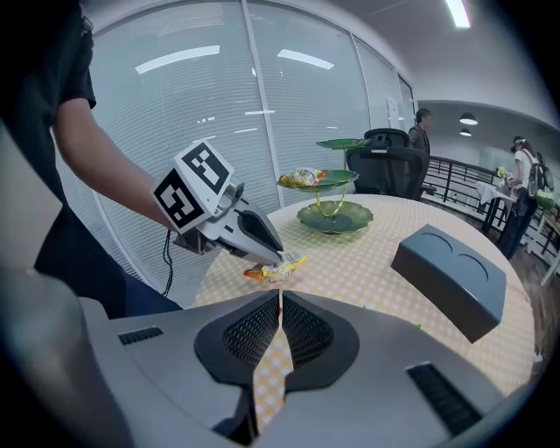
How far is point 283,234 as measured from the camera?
45.2 cm

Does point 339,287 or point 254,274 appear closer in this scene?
point 254,274

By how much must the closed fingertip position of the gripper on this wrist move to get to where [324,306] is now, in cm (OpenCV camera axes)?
(3.4, -0.2, -3.2)

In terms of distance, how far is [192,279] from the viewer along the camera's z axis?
808 mm

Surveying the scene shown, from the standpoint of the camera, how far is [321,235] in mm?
405

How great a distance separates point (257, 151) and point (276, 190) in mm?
269

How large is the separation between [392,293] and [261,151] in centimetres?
84.9

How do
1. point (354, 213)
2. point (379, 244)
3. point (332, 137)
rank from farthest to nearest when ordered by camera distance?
point (332, 137), point (354, 213), point (379, 244)

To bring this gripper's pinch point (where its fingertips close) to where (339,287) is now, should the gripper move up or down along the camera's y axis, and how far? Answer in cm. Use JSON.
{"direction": "down", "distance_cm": 7.0}

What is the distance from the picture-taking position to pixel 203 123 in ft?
1.74

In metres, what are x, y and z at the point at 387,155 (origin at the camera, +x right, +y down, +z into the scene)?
(0.582, -0.394, 0.563)

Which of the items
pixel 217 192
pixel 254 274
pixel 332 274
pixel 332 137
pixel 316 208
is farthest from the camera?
pixel 332 137

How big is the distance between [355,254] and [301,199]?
70.7 centimetres

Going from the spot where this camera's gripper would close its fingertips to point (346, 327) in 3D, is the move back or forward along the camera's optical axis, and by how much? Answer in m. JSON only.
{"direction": "back", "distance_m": 0.057}

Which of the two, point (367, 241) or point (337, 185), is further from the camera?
point (367, 241)

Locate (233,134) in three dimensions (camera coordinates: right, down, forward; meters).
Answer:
(-0.270, -0.509, 0.618)

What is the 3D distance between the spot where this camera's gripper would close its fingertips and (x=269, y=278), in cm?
9.9

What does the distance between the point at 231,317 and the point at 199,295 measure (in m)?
0.29

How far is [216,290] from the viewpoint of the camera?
275 millimetres

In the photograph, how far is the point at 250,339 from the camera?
0.07 m

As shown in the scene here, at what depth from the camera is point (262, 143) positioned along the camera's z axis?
70.3 centimetres

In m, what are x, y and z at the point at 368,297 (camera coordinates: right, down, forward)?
(0.161, 0.133, 0.201)

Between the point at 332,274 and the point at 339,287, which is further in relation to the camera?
the point at 332,274

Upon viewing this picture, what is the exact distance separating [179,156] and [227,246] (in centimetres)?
12.1

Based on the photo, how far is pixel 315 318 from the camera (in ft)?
0.21

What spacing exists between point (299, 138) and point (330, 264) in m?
0.83

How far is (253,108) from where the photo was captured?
60.0 cm
